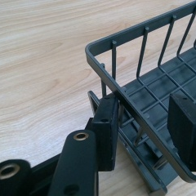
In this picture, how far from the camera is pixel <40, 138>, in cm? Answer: It's roughly 19.0 cm from the lens.
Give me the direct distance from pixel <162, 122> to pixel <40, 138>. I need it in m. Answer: Straight line: 0.122 m.
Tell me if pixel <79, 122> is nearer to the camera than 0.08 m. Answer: No
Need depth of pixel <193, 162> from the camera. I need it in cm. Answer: 7.2 cm or so.
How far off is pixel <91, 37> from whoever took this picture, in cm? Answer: Looks like 26.6 cm.
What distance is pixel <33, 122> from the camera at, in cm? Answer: It's roughly 20.0 cm from the lens.
